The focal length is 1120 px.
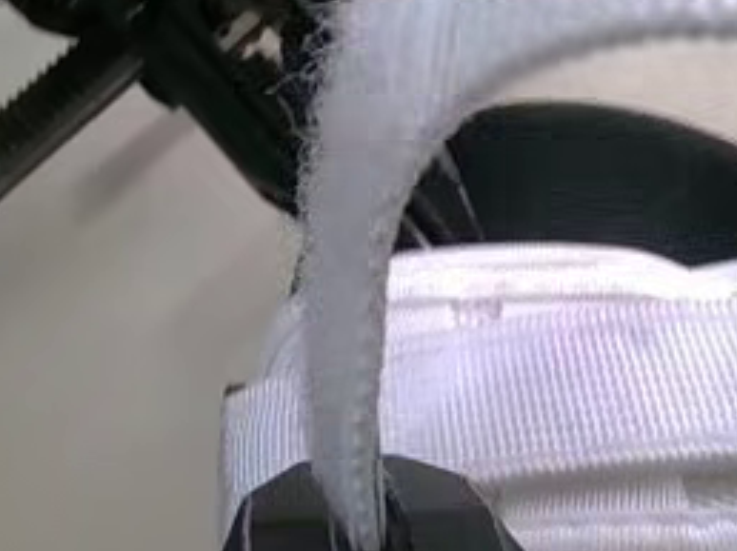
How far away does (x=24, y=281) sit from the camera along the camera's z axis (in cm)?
23.4

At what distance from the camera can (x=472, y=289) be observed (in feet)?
0.43

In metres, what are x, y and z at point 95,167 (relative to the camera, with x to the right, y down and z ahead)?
(-0.058, -0.023, 0.241)

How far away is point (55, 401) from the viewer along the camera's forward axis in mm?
217

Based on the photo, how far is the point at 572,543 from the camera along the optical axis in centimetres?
10.6

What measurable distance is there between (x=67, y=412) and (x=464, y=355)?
11.8cm

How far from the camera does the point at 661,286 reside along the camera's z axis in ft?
0.43

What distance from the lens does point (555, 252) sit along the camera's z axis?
134mm

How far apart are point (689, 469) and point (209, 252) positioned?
0.13 m

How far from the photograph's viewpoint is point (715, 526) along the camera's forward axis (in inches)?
4.24

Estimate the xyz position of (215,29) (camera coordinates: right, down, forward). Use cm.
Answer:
(-2.4, -3.8, 18.2)

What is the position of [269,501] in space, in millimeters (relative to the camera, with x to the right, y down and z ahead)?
(-7, 16, 78)

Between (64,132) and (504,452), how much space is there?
119 mm

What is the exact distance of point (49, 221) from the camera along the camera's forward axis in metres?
0.24

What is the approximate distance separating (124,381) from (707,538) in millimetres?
133

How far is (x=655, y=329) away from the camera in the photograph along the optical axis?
12.2 cm

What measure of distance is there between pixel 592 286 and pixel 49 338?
0.431 feet

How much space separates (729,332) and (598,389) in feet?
0.06
